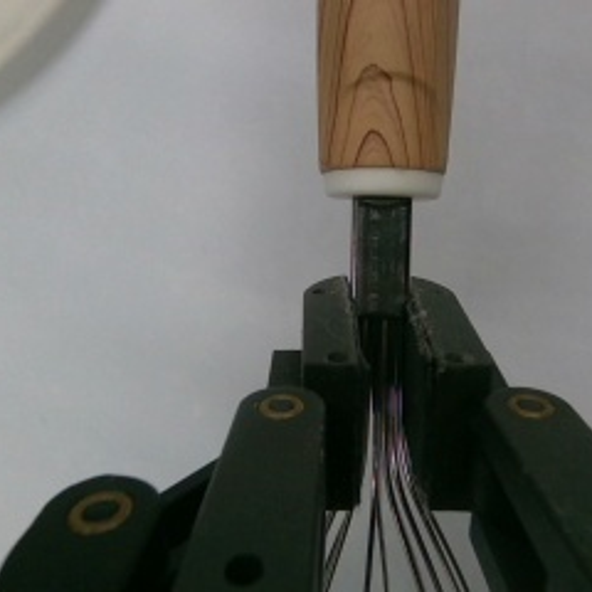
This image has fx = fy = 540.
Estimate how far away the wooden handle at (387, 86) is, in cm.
8.5
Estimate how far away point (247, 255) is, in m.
0.156
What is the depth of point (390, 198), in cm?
8.8
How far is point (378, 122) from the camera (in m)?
0.083
